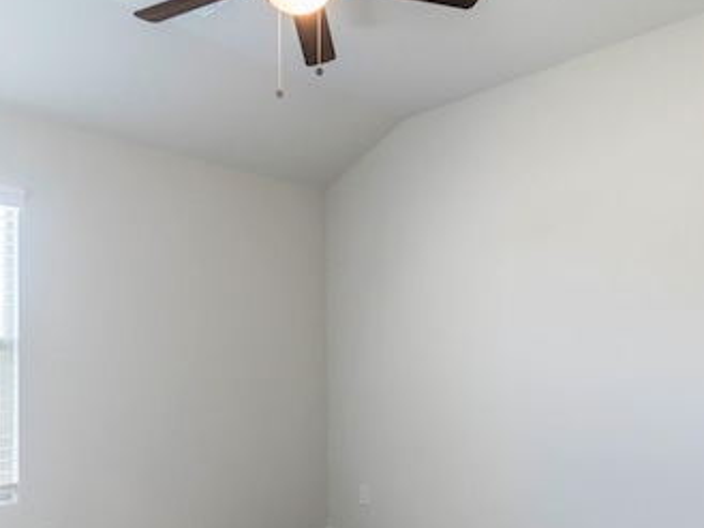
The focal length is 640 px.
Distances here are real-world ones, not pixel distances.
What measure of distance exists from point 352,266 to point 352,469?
1259 mm

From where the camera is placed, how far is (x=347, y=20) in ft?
8.84

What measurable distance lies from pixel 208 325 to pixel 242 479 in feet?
3.02

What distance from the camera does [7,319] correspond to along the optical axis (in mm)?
2798

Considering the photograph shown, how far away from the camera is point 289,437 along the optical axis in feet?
12.5

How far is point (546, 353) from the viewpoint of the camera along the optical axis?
3.01 meters

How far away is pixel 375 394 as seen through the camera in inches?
147

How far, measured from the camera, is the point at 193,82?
120 inches

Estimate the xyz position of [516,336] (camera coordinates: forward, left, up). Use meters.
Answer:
(3.13, -0.80, -0.37)

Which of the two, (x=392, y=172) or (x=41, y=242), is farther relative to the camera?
(x=392, y=172)

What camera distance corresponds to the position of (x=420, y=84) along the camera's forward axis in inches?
130

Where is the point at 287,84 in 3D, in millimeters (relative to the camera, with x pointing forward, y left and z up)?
(3251, 323, 866)

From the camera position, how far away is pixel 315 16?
211 cm

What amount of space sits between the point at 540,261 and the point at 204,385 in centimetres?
187

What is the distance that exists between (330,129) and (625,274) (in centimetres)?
173

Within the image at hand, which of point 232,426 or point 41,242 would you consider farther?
point 232,426

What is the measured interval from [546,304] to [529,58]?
1116 mm

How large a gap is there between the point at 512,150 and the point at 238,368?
1879mm

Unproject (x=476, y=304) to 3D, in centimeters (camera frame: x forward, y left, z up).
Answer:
(332, -63, -22)

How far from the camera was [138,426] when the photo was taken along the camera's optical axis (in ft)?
10.3
